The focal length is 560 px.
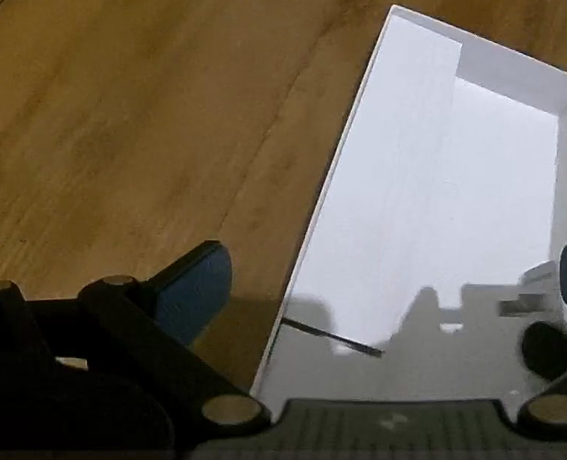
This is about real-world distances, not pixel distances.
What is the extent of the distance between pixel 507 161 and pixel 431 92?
6.5 cm

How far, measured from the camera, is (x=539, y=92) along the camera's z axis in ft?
1.011

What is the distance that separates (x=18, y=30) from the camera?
300mm

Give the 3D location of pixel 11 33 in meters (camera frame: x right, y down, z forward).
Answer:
(-0.173, -0.110, 0.298)

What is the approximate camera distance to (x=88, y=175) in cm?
27.2

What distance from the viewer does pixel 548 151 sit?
308 millimetres

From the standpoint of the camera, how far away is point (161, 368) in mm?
80

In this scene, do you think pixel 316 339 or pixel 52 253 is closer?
pixel 316 339

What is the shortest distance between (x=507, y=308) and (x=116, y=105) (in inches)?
9.14

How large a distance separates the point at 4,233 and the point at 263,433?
9.19 inches

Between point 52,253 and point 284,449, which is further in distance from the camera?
point 52,253

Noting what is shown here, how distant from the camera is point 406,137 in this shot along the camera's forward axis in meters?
0.267

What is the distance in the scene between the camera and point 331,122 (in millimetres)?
302

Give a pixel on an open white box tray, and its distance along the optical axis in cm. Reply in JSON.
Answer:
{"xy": [423, 180], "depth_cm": 25.9}

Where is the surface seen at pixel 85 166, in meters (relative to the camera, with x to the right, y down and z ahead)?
(-0.103, -0.029, 0.273)

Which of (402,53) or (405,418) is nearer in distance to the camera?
(405,418)

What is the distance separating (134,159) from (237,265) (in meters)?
0.077

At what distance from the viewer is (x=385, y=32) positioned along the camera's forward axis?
0.950ft
